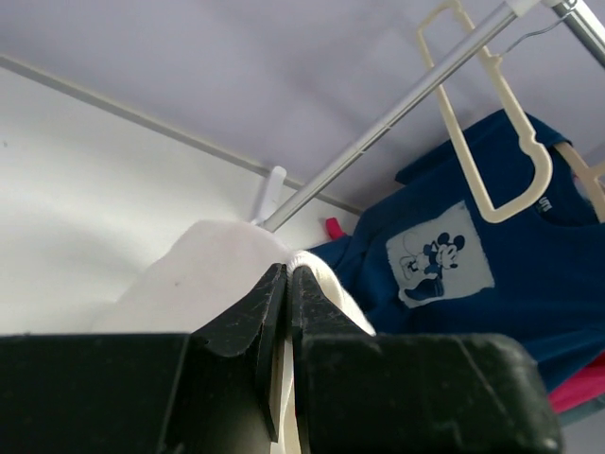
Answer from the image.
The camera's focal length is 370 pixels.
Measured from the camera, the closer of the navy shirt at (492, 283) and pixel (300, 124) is the navy shirt at (492, 283).
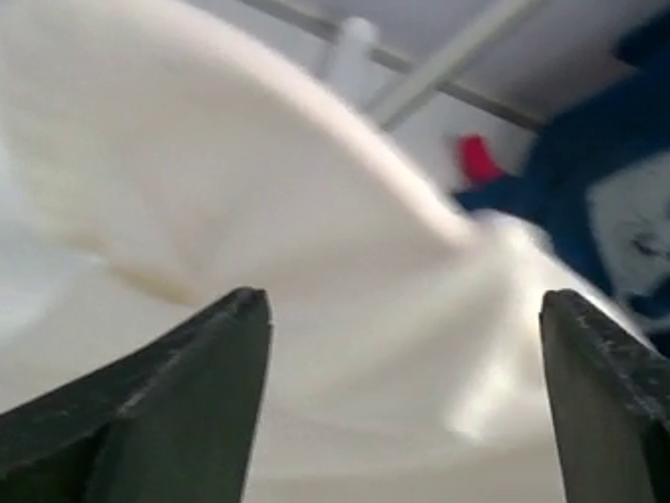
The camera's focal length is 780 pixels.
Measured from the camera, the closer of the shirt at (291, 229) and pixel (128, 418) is pixel (128, 418).
